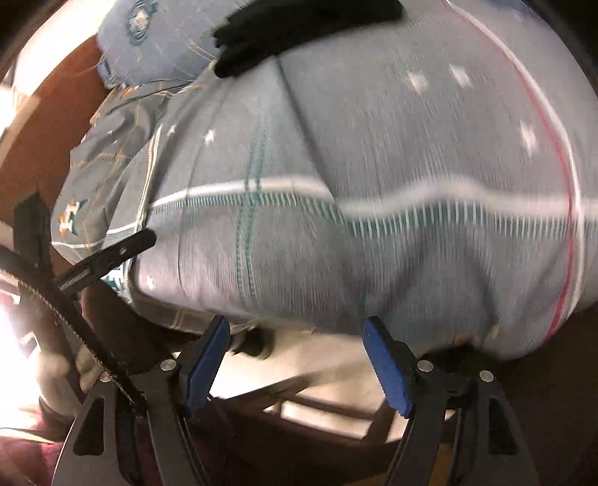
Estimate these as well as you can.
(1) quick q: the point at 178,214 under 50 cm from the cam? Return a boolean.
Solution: True
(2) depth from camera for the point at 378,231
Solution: In camera coordinates, the point at 378,231 has a depth of 11.3 cm.
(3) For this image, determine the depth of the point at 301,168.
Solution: The camera is separated from the point at 301,168 by 14.3 cm.
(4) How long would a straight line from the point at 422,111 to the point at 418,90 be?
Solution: From the point at 422,111 to the point at 418,90 it is 2.5 cm.
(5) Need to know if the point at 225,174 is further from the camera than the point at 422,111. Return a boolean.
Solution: True
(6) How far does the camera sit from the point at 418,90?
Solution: From where the picture was taken, the point at 418,90 is about 11.1 cm away.
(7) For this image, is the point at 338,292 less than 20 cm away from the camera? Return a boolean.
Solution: True
